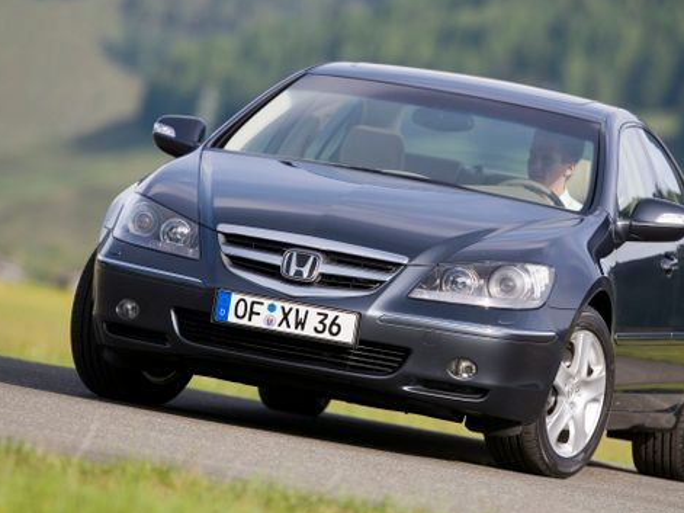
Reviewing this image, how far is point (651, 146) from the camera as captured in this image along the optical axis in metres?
20.7

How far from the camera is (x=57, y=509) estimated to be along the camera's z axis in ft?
32.4

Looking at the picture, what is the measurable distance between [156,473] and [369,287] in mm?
3795

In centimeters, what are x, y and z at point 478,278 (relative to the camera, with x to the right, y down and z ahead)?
(54, 9, 1582)

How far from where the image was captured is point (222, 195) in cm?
1644

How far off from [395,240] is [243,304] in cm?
67

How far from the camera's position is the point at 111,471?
1182cm

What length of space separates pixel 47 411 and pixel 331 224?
140 centimetres

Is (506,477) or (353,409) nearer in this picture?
(506,477)

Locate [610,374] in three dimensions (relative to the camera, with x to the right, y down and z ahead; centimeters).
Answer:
(116, 51, 1718)

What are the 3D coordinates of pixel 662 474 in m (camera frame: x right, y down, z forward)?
(1.69, 1.14, 20.89)

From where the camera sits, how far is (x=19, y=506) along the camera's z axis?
9866 millimetres

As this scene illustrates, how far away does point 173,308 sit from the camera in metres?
16.1

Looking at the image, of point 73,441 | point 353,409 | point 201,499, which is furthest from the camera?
point 353,409

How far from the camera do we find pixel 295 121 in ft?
62.2

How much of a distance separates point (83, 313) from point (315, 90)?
2581mm

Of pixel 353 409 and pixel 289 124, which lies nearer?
pixel 289 124

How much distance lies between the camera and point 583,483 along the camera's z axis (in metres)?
17.4

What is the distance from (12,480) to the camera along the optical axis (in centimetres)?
1056

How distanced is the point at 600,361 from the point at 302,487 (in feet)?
14.9

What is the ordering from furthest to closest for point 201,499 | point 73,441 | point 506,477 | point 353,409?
point 353,409 → point 506,477 → point 73,441 → point 201,499

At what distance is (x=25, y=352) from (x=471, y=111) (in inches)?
562

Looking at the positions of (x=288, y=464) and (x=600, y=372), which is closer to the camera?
(x=288, y=464)
